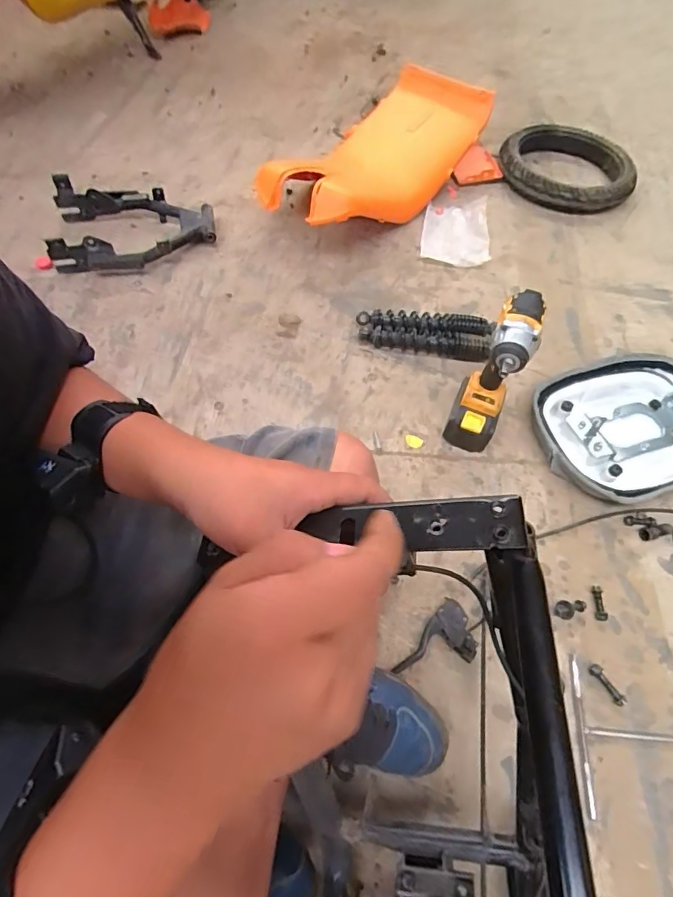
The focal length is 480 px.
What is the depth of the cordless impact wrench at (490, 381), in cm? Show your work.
Edges: (537, 292), (458, 448)
Actual size across the view ≈ 27.3 cm
Apparent size = sqrt((537 - 458)^2 + (448 - 292)^2) = 175 px
Depth = focal length * actual size / apparent size = 480 * 27.3 / 175 = 74.9 cm
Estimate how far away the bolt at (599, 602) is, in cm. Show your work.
Edges: (596, 585), (602, 621)
Actual size across the view ≈ 5.4 cm
Apparent size = sqrt((602 - 596)^2 + (621 - 585)^2) = 36 px
Depth = focal length * actual size / apparent size = 480 * 5.4 / 36 = 72.0 cm
